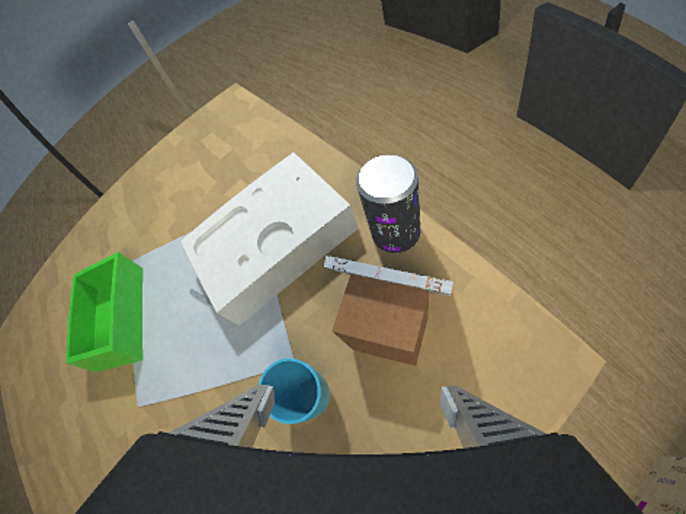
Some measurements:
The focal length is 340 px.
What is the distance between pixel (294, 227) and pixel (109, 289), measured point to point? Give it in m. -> 0.391
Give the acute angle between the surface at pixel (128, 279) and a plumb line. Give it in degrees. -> 0
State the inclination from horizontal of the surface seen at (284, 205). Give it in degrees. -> 0
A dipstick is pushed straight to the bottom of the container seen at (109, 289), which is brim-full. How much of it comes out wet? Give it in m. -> 0.057
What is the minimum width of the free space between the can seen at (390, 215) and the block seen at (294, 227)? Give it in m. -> 0.019
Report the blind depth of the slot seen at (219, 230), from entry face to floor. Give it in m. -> 0.008
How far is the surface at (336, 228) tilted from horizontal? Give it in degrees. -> 90
